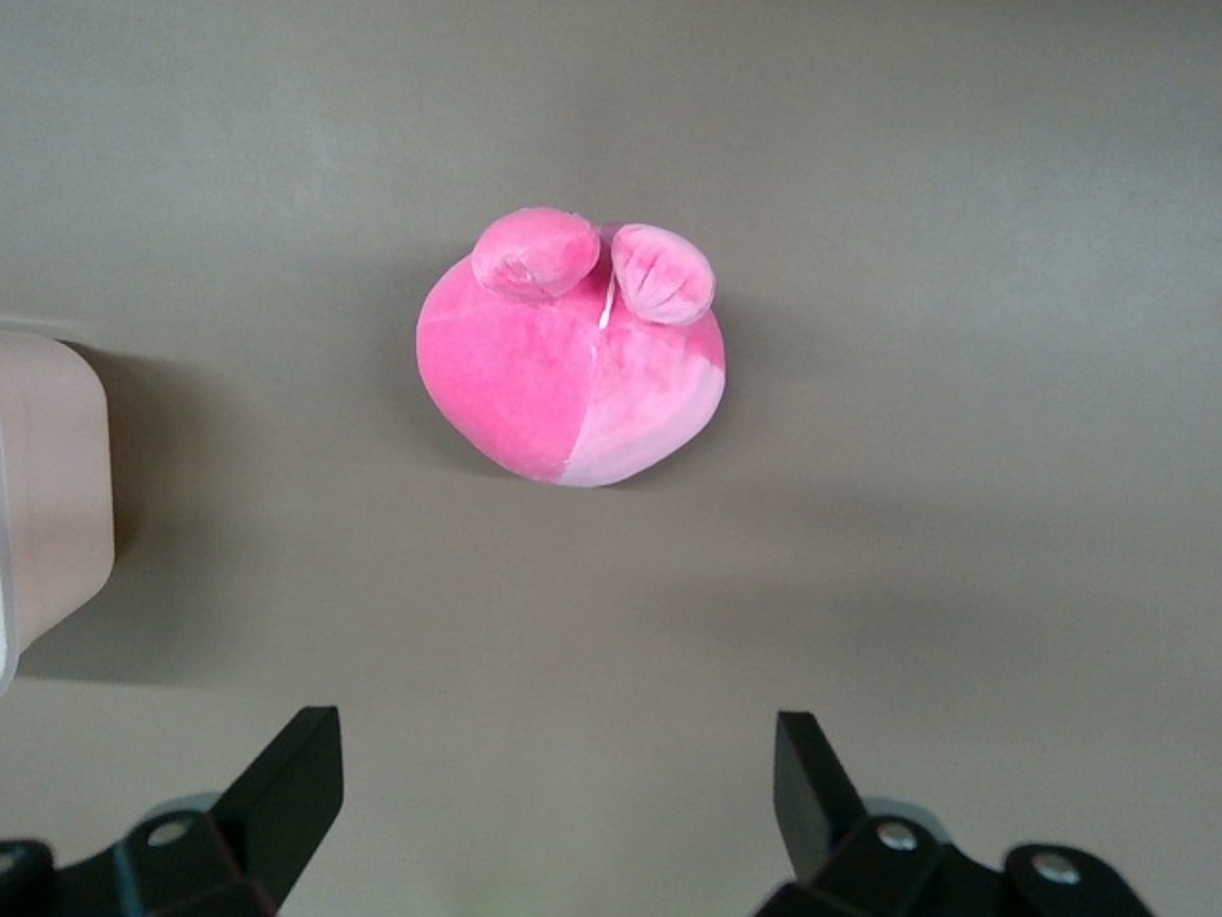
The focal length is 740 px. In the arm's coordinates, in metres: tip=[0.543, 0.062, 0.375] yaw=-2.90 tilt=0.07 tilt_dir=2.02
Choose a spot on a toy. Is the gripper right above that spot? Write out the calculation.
Toy: at (575, 373)
Spot straight below the gripper: (585, 479)
Offset right in the image ≈ -0.003 m
Offset up in the image ≈ 0.064 m
Image right, in the arm's axes = (cos(yaw), sin(yaw)) = (cos(-2.90), sin(-2.90)) = (-0.971, -0.239)
Image up, in the arm's axes = (-sin(yaw), cos(yaw)) = (0.239, -0.971)
Move = offset right × image right + offset up × image up = -0.003 × (-0.971, -0.239) + 0.064 × (0.239, -0.971) = (0.018, -0.061) m
Goal = tip + move = (0.543, 0.062) + (0.018, -0.061) = (0.561, 0.001) m
Length of the move = √(0.018² + (-0.061)²) = 0.064 m
Lined up (within 0.02 m)? 0.064 ≥ 0.02, so no
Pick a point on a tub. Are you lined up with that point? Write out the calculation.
Tub: at (48, 497)
Spot straight below the gripper: (585, 479)
Offset right in the image ≈ -0.320 m
Offset up in the image ≈ -0.008 m
Image right, in the arm's axes = (cos(yaw), sin(yaw)) = (cos(-2.90), sin(-2.90)) = (-0.971, -0.239)
Image up, in the arm's axes = (-sin(yaw), cos(yaw)) = (0.239, -0.971)
Move = offset right × image right + offset up × image up = -0.320 × (-0.971, -0.239) + (-0.008) × (0.239, -0.971) = (0.309, 0.084) m
Goal = tip + move = (0.543, 0.062) + (0.309, 0.084) = (0.852, 0.146) m
Length of the move = √(0.309² + 0.084²) = 0.320 m
Lined up (within 0.02 m)? 0.320 ≥ 0.02, so no
